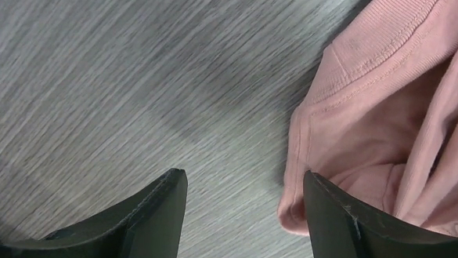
Distance from the claw tips to the pink fabric at [397, 120] is estimated at 76 millimetres.
